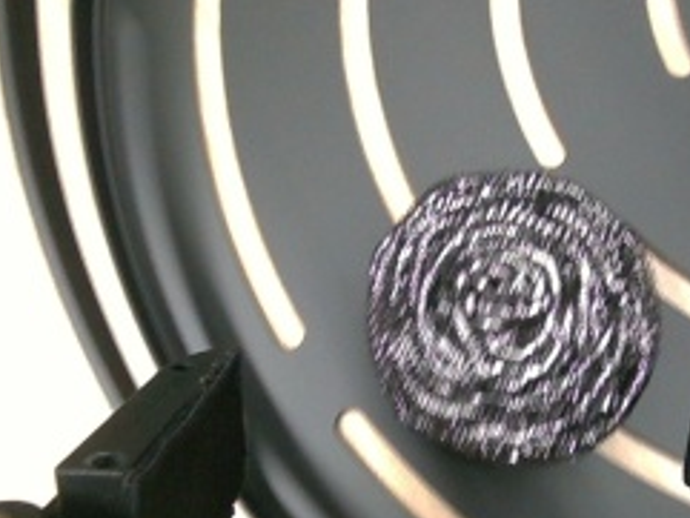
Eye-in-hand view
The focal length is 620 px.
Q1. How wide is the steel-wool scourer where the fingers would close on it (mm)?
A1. 56 millimeters.

